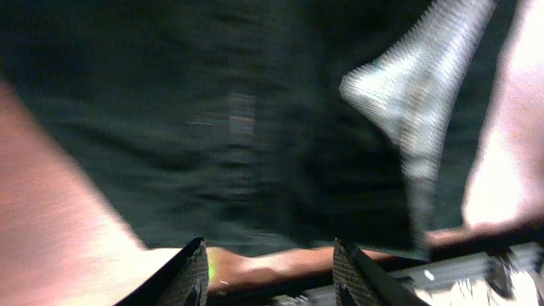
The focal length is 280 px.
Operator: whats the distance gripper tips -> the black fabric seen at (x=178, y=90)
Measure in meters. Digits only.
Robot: 0.13
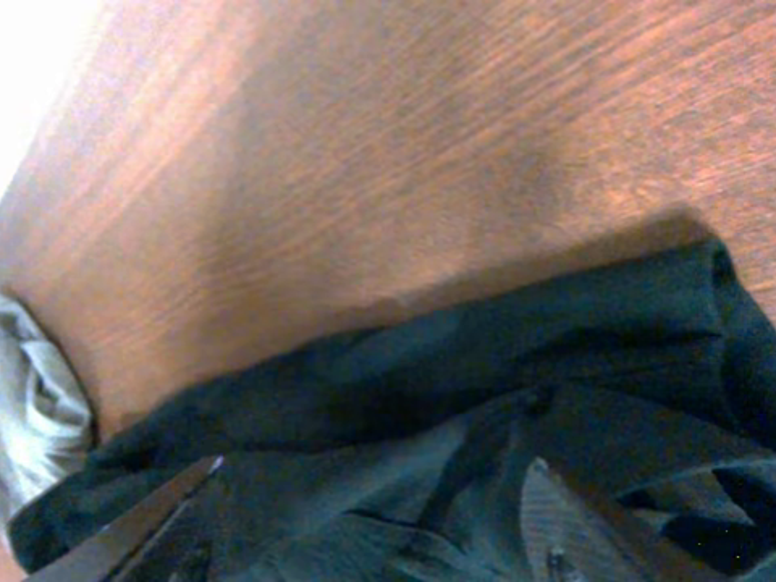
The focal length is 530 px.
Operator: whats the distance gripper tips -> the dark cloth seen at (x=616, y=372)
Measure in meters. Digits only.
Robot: 0.10
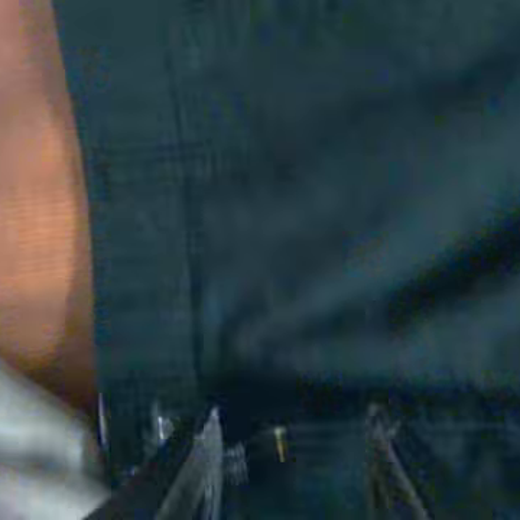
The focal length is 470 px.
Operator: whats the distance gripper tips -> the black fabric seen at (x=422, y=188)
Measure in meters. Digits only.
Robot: 0.14
